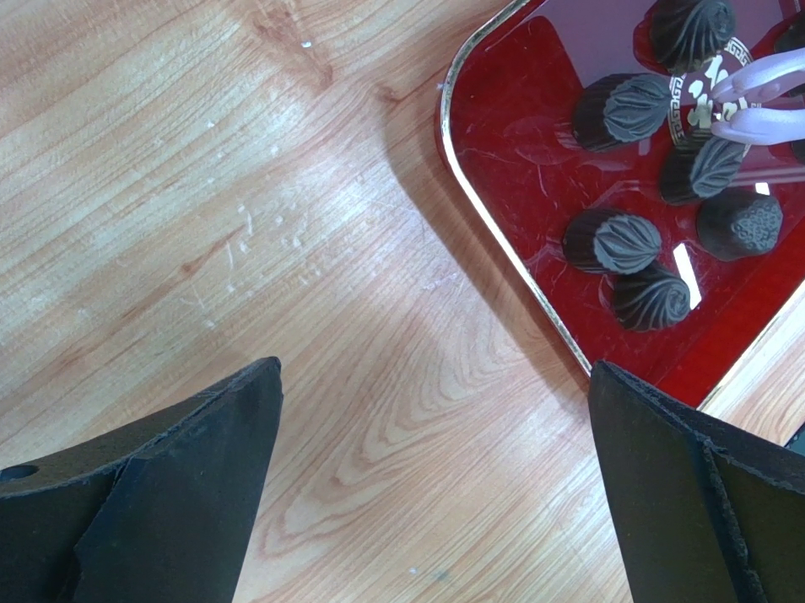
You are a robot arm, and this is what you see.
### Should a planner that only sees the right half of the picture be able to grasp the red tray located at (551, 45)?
Yes.

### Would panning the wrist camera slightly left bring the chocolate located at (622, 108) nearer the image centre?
No.

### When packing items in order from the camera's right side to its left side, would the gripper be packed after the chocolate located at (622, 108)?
Yes.

